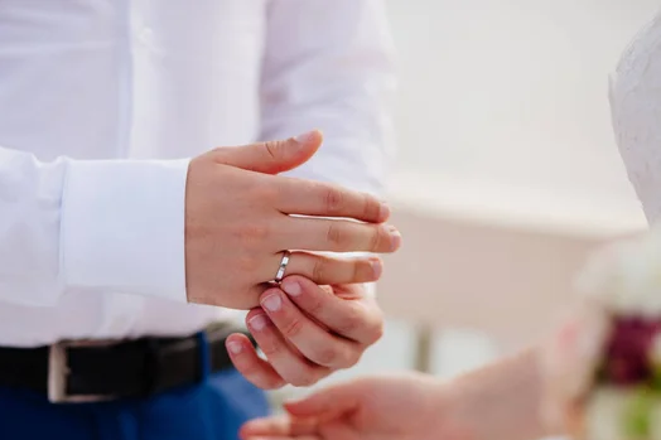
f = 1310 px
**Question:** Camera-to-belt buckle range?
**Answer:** about 111.0 cm

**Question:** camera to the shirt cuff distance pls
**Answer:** about 97.5 cm

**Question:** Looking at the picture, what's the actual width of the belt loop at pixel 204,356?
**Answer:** about 1.2 cm

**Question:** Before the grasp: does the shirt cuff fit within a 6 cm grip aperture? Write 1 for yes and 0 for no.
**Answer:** 0

